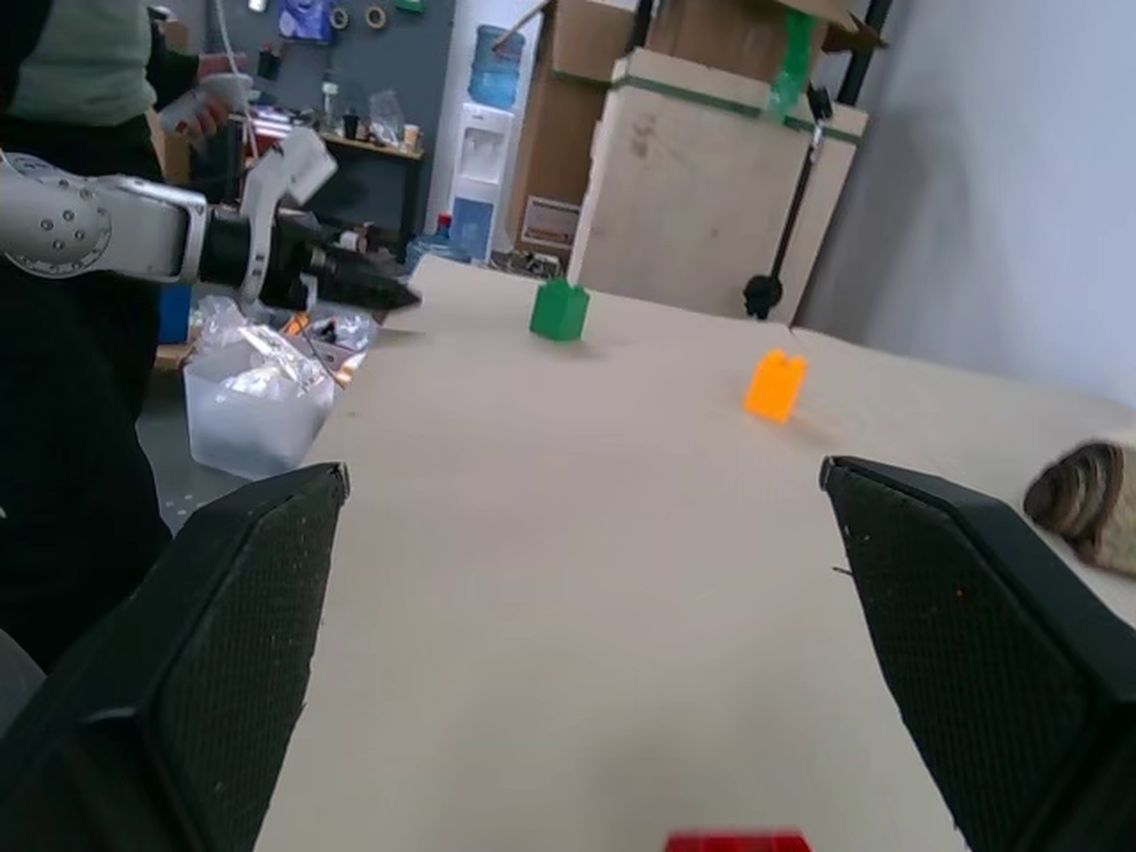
Prompt: Could you tell me the width of the green cube at 561,302 in centimeters?
Response: 4.0 centimeters

